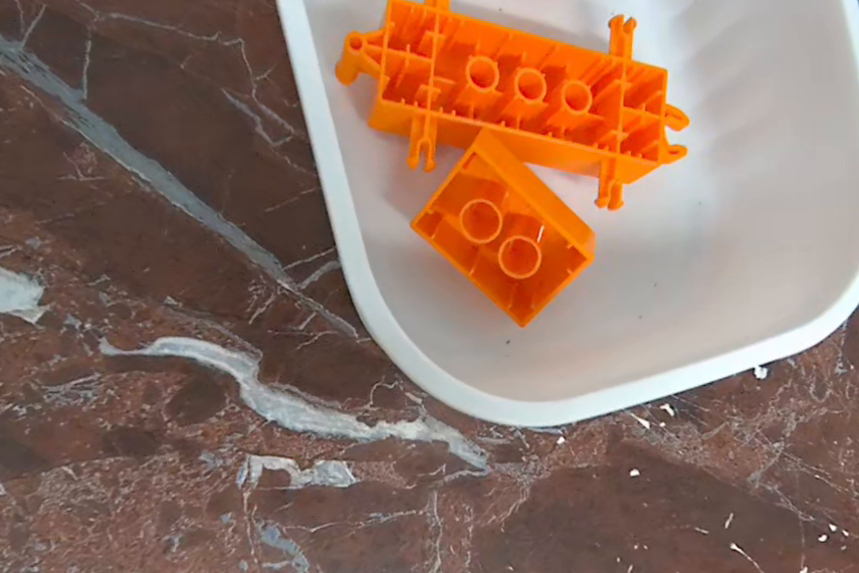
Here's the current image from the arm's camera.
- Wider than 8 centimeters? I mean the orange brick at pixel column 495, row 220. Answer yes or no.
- no
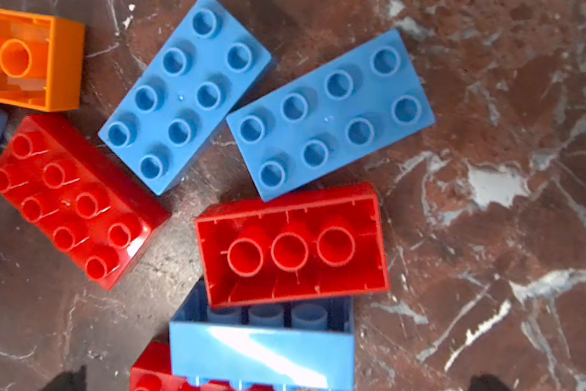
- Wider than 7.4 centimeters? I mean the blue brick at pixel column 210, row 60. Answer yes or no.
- no
